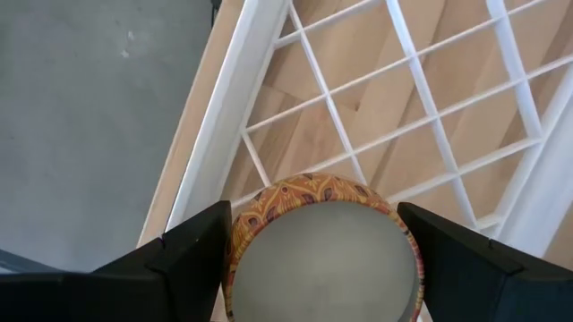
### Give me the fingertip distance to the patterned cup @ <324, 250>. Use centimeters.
3.4 centimeters

